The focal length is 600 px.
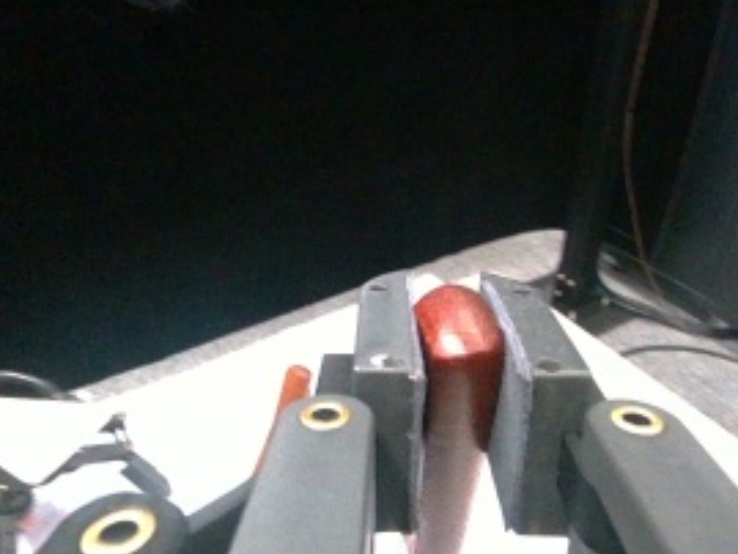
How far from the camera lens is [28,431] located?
35.0cm

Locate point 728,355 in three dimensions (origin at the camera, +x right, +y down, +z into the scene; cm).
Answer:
(97.3, 21.2, 157.7)

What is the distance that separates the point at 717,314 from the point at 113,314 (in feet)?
4.831

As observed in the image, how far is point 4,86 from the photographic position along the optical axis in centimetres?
91.1

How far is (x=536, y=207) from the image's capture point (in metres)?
1.656

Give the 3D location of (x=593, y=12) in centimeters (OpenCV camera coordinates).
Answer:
(54.8, -64.5, 143.0)

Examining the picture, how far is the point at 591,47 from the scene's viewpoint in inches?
58.36

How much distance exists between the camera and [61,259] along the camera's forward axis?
1078 mm

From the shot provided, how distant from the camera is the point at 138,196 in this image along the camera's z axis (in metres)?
1.095

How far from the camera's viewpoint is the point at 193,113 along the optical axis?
1073 millimetres

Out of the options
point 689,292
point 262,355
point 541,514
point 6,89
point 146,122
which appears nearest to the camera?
point 541,514

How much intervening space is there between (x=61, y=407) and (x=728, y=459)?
0.507 m

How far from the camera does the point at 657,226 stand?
61.64 inches

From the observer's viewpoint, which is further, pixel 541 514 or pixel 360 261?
pixel 360 261

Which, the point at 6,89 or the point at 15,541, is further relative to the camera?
the point at 6,89

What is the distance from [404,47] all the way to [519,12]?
0.312m

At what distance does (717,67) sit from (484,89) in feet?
1.700

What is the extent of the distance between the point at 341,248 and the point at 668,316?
95.5 cm

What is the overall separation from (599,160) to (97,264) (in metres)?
1.175

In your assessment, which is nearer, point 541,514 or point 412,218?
point 541,514

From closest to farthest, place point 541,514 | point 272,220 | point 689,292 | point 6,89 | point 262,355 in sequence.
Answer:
point 541,514, point 262,355, point 6,89, point 272,220, point 689,292

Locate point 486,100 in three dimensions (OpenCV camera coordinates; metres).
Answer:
(0.279, -0.418, 1.398)

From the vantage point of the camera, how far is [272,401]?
526mm
